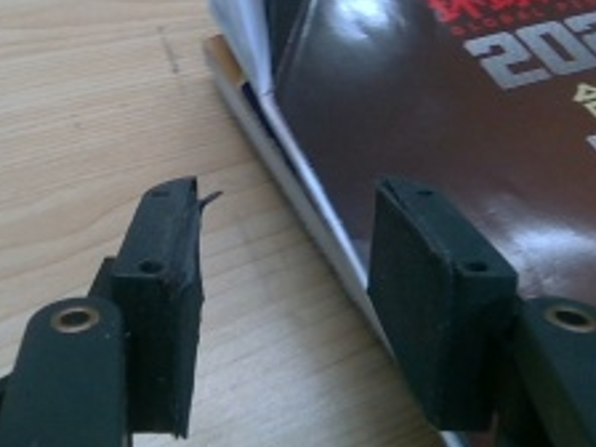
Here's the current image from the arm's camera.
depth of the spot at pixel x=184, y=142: 206 millimeters
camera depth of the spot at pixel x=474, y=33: 196 millimeters
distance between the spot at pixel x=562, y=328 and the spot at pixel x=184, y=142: 158 millimeters
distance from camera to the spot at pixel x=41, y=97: 211 millimeters
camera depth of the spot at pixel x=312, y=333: 173 millimeters
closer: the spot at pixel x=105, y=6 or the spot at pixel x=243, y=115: The spot at pixel x=243, y=115
